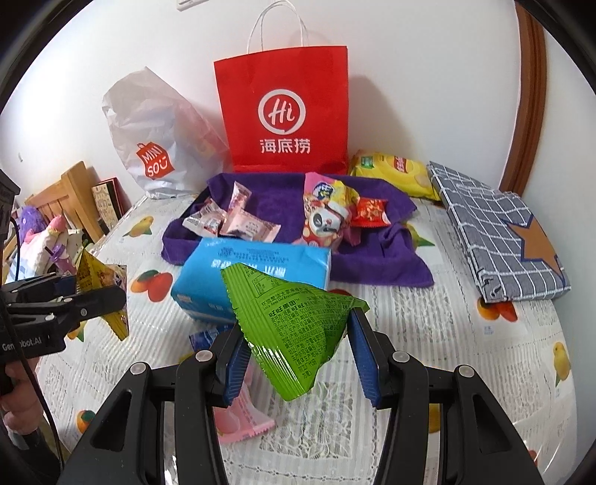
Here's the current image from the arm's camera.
What's the distance to the point at (x=386, y=387) from the camera position? -> 66 mm
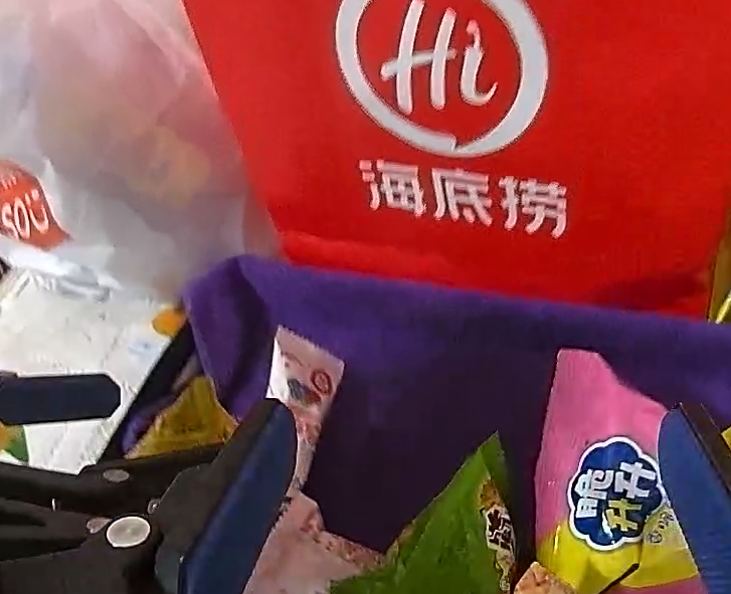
What's the distance to the point at (x=622, y=472) from the camera position? -> 183 mm
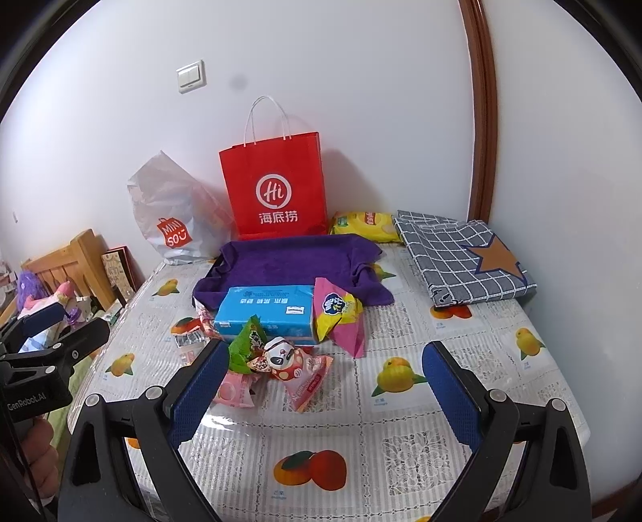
What's the distance to the point at (x=239, y=305) from the camera position? -> 367 mm
